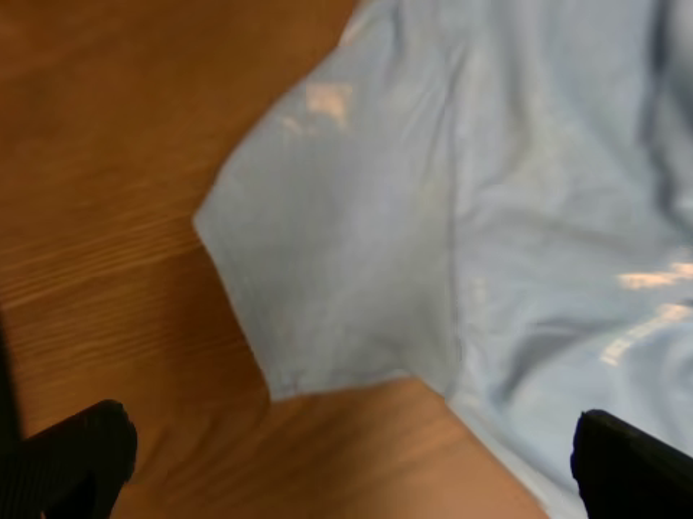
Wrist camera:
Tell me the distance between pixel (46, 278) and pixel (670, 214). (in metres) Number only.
0.353
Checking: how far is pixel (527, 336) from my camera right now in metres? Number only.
0.262
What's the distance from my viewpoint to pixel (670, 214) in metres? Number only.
0.259
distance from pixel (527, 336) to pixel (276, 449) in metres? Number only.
0.155
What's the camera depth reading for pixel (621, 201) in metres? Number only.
0.259
